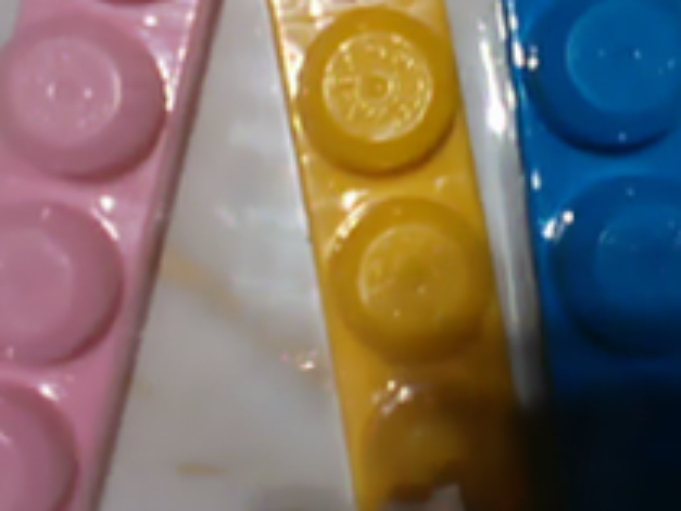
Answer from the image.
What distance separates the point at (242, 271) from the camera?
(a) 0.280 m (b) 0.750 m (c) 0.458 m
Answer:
(a) 0.280 m
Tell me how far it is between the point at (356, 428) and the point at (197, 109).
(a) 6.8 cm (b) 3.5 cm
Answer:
(a) 6.8 cm
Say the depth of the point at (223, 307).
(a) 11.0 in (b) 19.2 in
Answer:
(a) 11.0 in
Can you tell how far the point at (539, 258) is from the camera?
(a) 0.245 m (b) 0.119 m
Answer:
(a) 0.245 m
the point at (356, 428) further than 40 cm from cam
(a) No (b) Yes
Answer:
(a) No
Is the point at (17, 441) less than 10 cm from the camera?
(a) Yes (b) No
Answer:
(b) No
